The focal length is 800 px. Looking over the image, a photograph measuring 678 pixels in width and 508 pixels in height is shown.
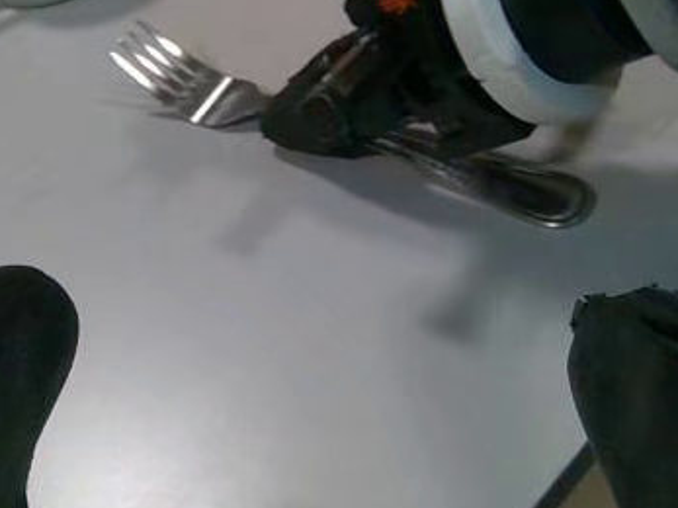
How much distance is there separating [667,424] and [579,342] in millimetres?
20

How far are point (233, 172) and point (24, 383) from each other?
0.208 metres

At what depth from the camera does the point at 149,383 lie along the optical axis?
229mm

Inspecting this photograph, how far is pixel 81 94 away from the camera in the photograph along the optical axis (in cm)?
33.1

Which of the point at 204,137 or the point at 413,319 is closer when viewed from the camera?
the point at 413,319

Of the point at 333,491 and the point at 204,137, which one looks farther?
the point at 204,137

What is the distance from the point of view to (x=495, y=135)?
219mm

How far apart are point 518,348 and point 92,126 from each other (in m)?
0.192

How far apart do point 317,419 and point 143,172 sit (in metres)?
0.126

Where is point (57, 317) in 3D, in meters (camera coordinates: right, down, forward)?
(-0.033, 0.008, 0.090)

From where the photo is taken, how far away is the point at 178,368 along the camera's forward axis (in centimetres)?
23.1

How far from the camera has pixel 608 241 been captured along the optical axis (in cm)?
24.3

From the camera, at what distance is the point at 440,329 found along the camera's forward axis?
230 millimetres

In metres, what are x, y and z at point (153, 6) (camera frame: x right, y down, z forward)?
(-0.090, -0.119, 0.373)

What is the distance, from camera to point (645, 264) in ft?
0.775

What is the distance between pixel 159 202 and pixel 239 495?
4.63 inches

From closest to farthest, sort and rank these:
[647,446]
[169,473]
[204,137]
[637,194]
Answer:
[647,446] → [169,473] → [637,194] → [204,137]

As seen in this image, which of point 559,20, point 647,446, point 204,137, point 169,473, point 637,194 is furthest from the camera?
point 204,137

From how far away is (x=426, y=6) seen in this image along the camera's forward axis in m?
0.200

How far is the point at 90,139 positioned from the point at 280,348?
0.442 feet

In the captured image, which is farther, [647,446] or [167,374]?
[167,374]

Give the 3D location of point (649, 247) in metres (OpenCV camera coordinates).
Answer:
(0.089, -0.002, 0.241)

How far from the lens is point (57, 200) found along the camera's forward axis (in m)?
0.287
